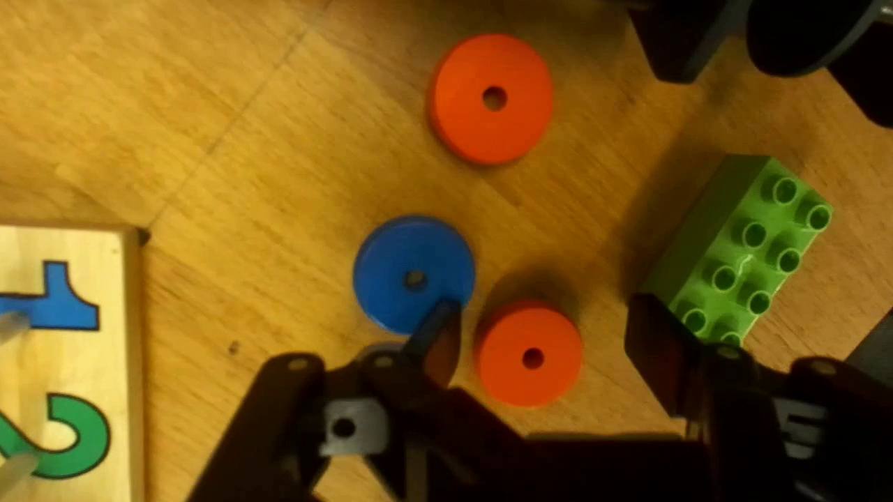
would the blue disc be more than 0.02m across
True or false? true
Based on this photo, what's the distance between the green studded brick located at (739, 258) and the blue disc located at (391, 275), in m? 0.10m
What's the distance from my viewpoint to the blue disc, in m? 0.15m
